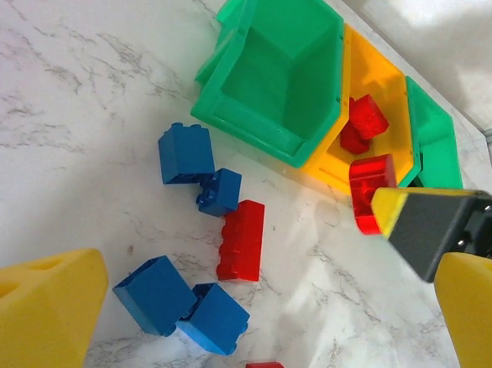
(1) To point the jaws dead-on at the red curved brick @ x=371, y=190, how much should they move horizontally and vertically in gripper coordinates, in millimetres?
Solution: Right by 74 mm, down by 64 mm
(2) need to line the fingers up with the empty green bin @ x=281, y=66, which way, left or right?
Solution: Right
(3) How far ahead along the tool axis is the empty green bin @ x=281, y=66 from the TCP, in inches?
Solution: 13.4 in
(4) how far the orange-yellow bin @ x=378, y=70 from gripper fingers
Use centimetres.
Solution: 38.7 cm
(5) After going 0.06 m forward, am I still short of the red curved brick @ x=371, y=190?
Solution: Yes
